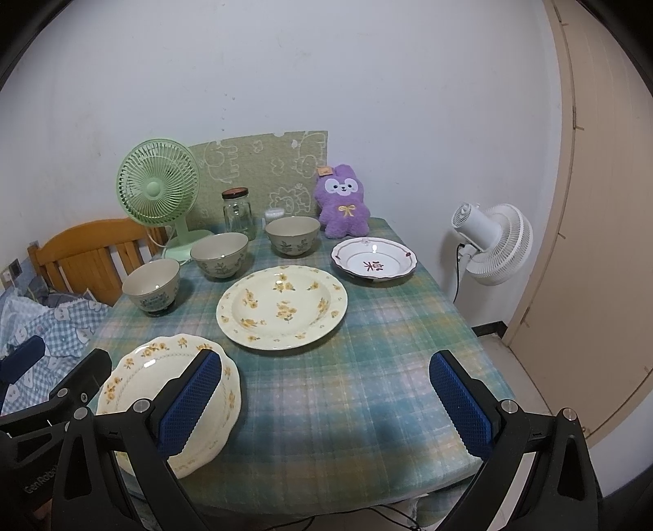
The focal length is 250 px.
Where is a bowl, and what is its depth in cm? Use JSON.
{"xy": [286, 238], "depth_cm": 51.0}
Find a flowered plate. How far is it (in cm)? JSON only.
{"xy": [284, 306], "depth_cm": 41.5}
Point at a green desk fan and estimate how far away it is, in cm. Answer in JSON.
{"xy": [157, 185], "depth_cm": 43.1}
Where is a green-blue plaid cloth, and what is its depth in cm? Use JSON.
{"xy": [343, 422], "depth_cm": 25.0}
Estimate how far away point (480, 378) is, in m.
0.279
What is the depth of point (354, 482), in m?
0.188
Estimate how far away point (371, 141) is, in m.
0.661
